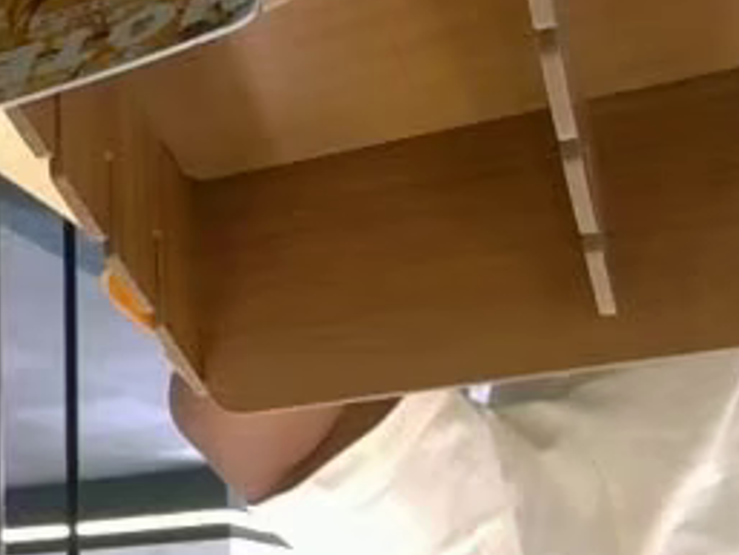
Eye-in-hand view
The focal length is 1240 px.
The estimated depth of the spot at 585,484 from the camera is 76 cm.
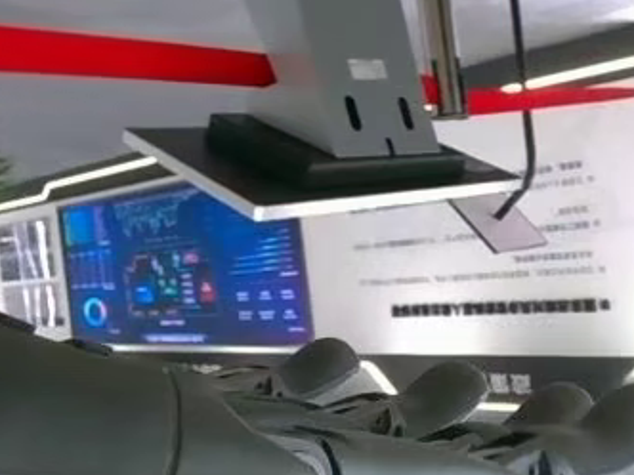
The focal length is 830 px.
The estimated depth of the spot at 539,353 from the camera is 544 cm.
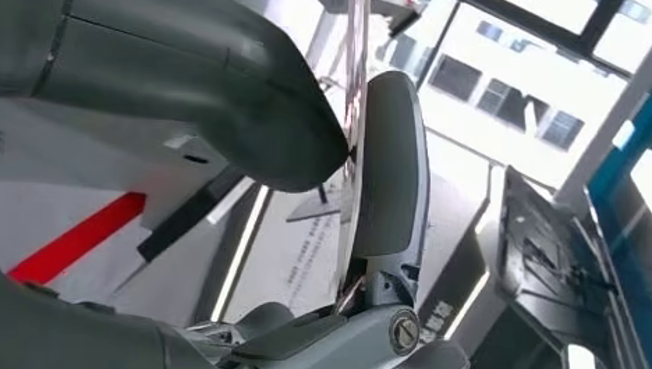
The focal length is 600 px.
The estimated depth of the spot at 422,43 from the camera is 586 cm.
